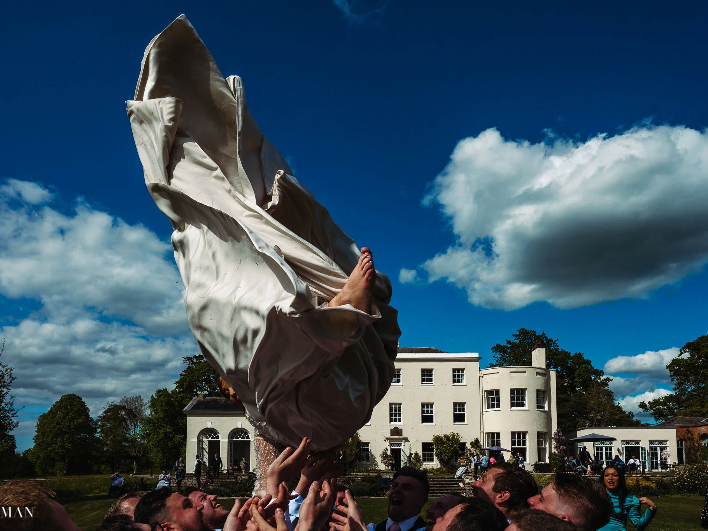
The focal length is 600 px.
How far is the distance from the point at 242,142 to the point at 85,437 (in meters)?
72.3

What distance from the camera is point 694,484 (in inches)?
1120

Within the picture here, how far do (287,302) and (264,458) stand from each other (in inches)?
72.7

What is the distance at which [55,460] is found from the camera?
66984 mm

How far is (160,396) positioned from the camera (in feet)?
183

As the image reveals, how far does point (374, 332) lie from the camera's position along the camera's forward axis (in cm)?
516

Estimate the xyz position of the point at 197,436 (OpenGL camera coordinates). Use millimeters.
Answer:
(-11306, -12381, -43535)

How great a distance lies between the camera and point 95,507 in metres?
23.0

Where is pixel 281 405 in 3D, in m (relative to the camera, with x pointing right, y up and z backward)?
(-0.56, -1.08, -4.63)

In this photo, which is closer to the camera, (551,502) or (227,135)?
(551,502)

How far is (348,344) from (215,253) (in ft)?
4.62

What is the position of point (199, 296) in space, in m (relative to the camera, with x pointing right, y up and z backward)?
(-1.23, -0.25, -4.76)

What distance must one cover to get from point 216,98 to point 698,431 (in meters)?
57.5

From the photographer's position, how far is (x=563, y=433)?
197ft

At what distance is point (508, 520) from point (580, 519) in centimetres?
43

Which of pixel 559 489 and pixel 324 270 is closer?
pixel 559 489

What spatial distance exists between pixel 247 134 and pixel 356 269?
2063 mm

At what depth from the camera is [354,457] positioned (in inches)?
1731

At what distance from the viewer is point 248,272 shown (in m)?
4.54

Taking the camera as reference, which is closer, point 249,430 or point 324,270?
point 324,270

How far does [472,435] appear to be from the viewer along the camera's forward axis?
47.2 meters

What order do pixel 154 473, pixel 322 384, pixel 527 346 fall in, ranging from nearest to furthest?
pixel 322 384 → pixel 154 473 → pixel 527 346

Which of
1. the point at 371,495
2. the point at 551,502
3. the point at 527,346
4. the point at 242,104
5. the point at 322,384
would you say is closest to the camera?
the point at 551,502
